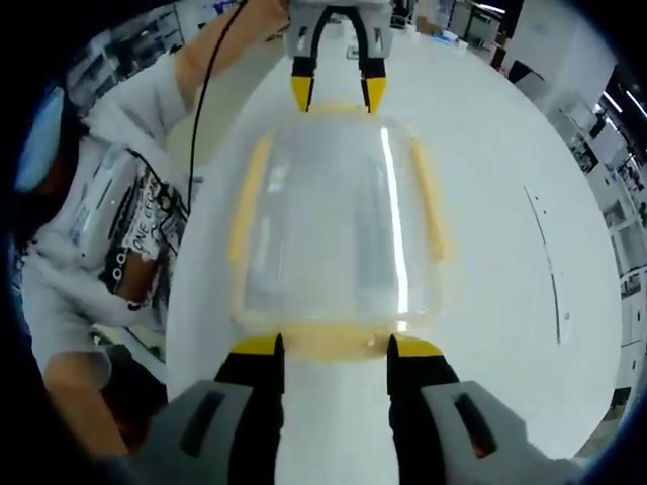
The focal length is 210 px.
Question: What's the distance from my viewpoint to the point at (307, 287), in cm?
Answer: I'd estimate 20.7 cm.

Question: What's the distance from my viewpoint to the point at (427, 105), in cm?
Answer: 36.1 cm or so.

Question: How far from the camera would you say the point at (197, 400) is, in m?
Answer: It's roughly 0.043 m from the lens.

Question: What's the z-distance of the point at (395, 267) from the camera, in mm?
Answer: The camera is 215 mm from the point at (395, 267).

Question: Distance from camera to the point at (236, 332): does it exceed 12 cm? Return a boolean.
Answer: true

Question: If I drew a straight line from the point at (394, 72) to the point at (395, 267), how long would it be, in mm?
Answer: Straight line: 563 mm.

